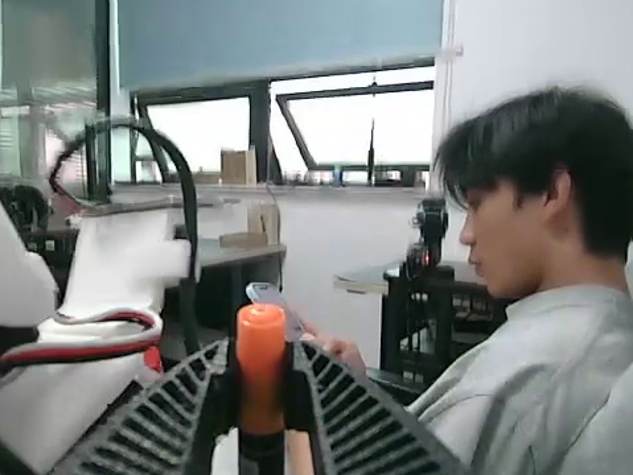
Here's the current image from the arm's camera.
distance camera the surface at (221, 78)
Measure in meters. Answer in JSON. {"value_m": 2.69}
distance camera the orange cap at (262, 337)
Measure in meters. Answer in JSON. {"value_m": 0.13}
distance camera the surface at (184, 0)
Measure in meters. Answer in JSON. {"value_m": 2.78}
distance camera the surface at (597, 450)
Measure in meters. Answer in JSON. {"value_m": 0.49}
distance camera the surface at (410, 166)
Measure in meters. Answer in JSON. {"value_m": 2.27}
